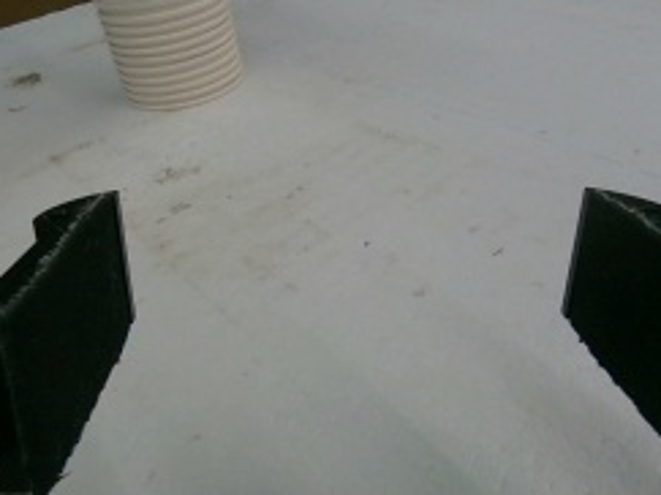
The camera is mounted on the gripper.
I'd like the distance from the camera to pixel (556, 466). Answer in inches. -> 5 in from the camera.
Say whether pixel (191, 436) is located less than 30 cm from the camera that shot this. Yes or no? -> Yes.
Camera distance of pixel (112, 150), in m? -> I'd say 0.29 m.
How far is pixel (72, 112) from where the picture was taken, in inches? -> About 14 in.
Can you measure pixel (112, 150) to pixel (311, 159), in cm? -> The distance is about 11 cm.
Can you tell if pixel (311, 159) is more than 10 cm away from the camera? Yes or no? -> Yes.
